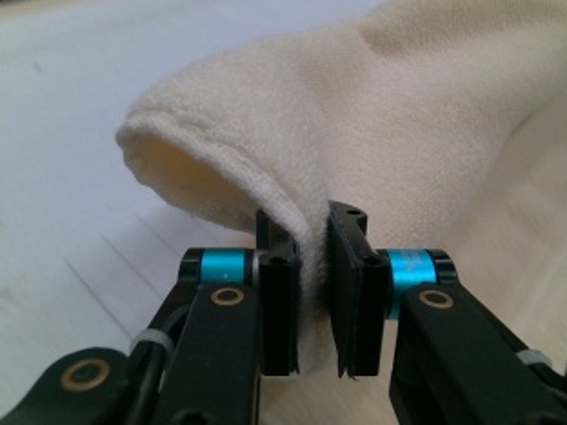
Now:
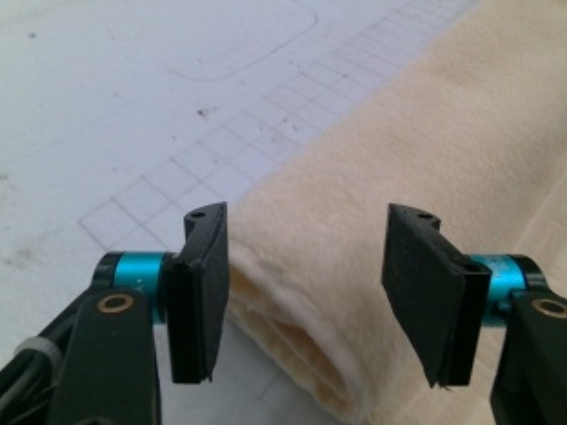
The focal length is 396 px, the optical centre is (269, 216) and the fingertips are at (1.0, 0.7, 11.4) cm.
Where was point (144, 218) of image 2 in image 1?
[133, 258]
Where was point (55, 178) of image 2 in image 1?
[44, 213]
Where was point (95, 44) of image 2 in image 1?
[100, 80]
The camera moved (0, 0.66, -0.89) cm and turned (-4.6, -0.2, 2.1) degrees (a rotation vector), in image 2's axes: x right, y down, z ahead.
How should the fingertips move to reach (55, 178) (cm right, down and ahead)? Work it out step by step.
In image 1: (44, 213)
Lens distortion: small
With the camera's turn undone = (44, 213) rotated by (4.6, 0.2, -2.1) degrees = (45, 189)
Disparity in y = 189 - 178 = 11 px
Pixels from centre = 189 - 216 = -27 px
Depth = (focal length × move down - pixels from centre × move ahead) / disparity = (396 × 0.66 - (-27) × (-0.89)) / 11 = (261.36 - 24.03) / 11 = 237.33 / 11 = 21.6 cm
Right of the camera = (x - centre x) × depth / focal length = (55 - 269) × 21.6 / 396 = -11.7 cm
Down from the camera = (y - centre y) × depth / focal length = (178 - 216) × 21.6 / 396 = -2.1 cm
Offset = (right, down, depth) - fingertips = (-11.7, -2.1, 21.6) - (1.0, 0.7, 11.4) = (-12.7, -2.8, 10.2) cm
Between the fingers? no
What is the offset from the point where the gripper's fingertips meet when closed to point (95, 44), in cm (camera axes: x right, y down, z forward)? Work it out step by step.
In image 1: (100, 80)
Lens distortion: small
With the camera's turn undone = (100, 80) rotated by (4.6, 0.2, -2.1) degrees = (91, 50)
Disparity in y = 50 - 44 = 6 px, too small to triangulate
Depth ≈ 28.6 cm
Right of the camera ≈ -12.7 cm
Down from the camera ≈ -12.5 cm
Offset = (right, down, depth) - fingertips = (-12.7, -12.5, 28.6) - (1.0, 0.7, 11.4) = (-13.7, -13.2, 17.2) cm
Between the fingers? no
